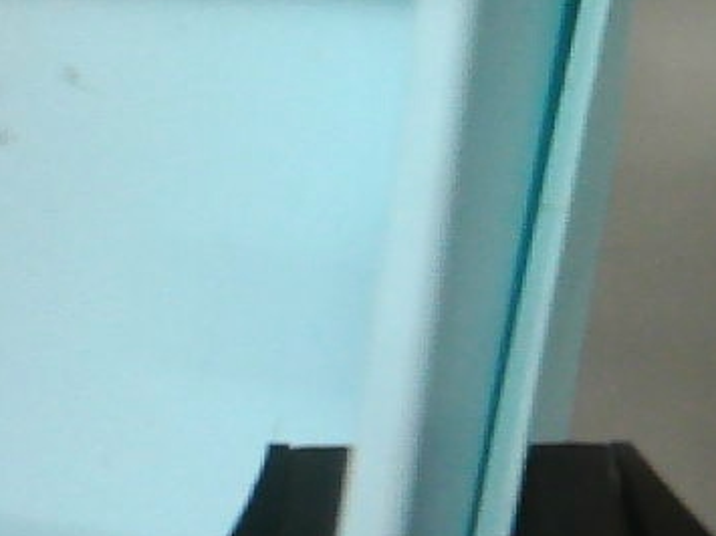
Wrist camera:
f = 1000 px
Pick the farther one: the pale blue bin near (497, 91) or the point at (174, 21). The point at (174, 21).
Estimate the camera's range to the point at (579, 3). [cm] ~14.3cm.
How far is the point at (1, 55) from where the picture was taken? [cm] ~22.6cm.
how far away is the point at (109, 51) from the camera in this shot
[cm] ~22.0cm.
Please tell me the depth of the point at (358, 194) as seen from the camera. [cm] ~20.2cm.
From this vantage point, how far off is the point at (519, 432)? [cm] ~11.5cm.
